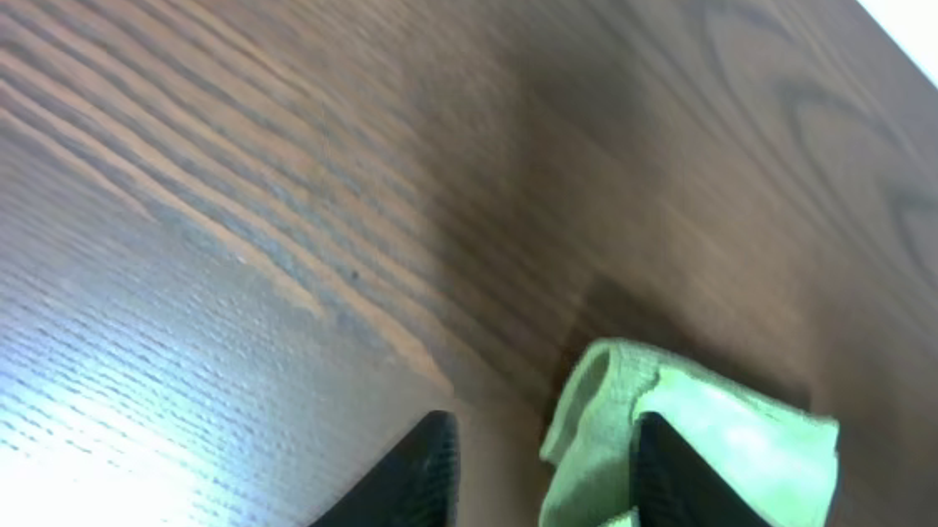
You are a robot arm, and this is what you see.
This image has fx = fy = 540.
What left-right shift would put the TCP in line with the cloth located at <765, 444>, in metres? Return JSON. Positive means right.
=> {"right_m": 0.107}
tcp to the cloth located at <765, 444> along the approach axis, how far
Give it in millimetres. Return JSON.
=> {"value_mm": 117}
